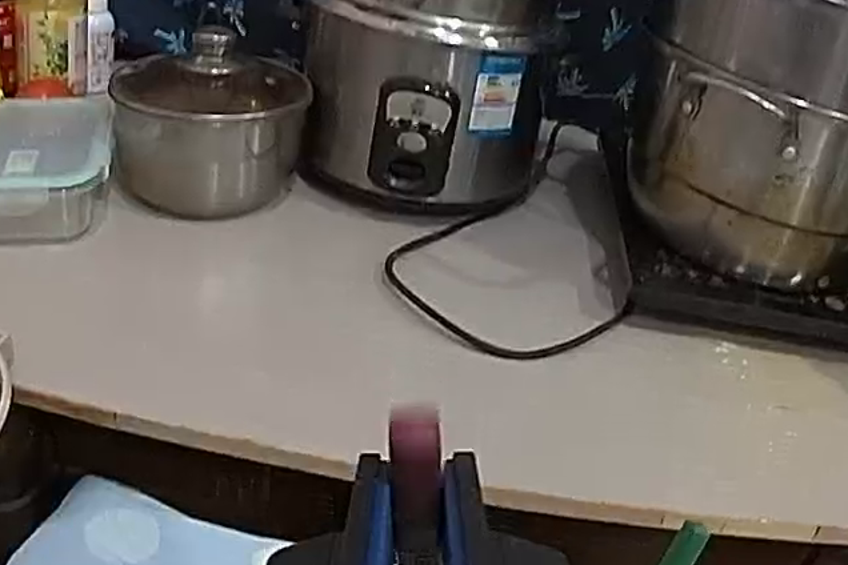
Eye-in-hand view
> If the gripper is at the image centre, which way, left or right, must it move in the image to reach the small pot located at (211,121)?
Left.
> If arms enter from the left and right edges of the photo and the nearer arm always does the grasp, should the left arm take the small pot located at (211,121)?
Yes.
